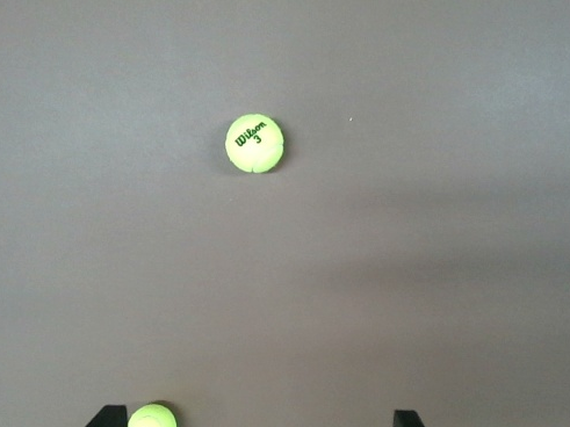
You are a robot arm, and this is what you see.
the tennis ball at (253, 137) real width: 6.6 centimeters
